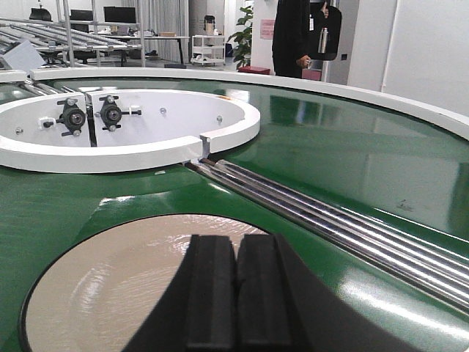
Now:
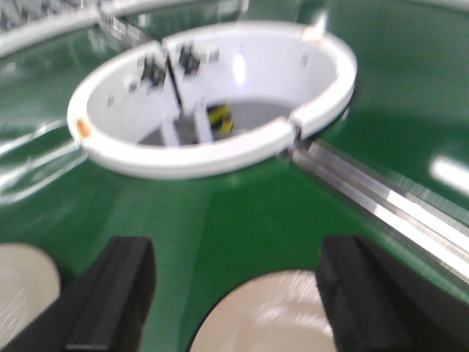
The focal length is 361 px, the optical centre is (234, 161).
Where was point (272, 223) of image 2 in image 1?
[172, 202]
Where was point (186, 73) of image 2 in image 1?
[106, 122]
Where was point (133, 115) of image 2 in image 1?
hidden
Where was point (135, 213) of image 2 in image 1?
[22, 194]
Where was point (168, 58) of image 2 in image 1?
[89, 106]
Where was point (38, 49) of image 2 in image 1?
out of view
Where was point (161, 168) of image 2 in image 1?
[62, 157]
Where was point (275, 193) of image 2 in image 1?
[178, 184]
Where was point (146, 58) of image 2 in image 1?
[68, 98]
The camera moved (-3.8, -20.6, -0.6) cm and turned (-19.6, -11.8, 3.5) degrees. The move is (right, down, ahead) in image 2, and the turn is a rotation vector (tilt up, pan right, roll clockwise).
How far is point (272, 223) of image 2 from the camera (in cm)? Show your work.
Match in image 1: (172, 202)
Lens distortion: small
Without the rotation = (172, 202) rotated by (19.6, 11.8, -3.5) degrees = (246, 78)
Shift in y = 78 - 223 = -145 px
Pixels from centre = 78 - 161 = -83 px
Depth = (focal length * move down - pixels from centre * move ahead) / shift = (361 * (-20.6) - (-83) * (-0.6)) / (-145) = (-7436.6 - 49.8) / (-145) = -7486.4 / (-145) = 51.6 cm
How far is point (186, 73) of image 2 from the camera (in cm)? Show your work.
Match in image 1: (106, 122)
Lens distortion: small
Without the rotation = (106, 122) rotated by (19.6, 11.8, -3.5) degrees = (171, -1)
Shift in y = -1 - 73 = -74 px
Pixels from centre = -1 - 161 = -162 px
Depth = (focal length * move down - pixels from centre * move ahead) / shift = (361 * (-20.6) - (-162) * (-0.6)) / (-74) = (-7436.6 - 97.2) / (-74) = -7533.8 / (-74) = 101.8 cm
